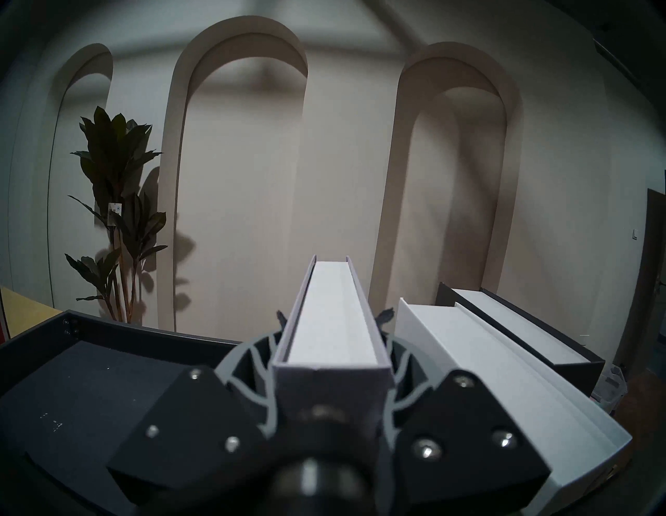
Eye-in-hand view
(1) is the camera less than 0.15 meters away from the spot at pixel [190, 382]
Solution: Yes
(2) is the camera less than 3 meters away from the spot at pixel [312, 222]
Solution: Yes
(3) is the camera less than 2 meters away from the spot at pixel [269, 198]
Solution: Yes
(4) is the camera less than 2 meters away from the spot at pixel [259, 207]
Solution: Yes
(5) is the camera less than 0.2 meters away from the spot at pixel [108, 367]
Solution: No
